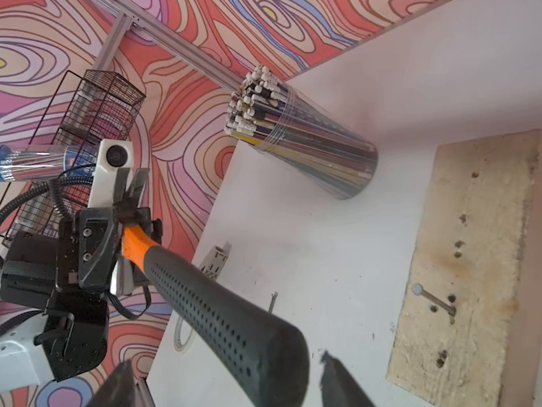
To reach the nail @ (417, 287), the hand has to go right.
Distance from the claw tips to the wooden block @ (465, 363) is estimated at 8.9 inches.
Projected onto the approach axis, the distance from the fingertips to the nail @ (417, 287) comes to 6.2 inches.
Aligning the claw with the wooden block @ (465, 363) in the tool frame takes 6.4 inches right and 4.9 inches down.
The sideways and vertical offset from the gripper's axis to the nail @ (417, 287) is 6.0 inches right and 4.4 inches down.
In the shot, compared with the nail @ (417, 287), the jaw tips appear lower.
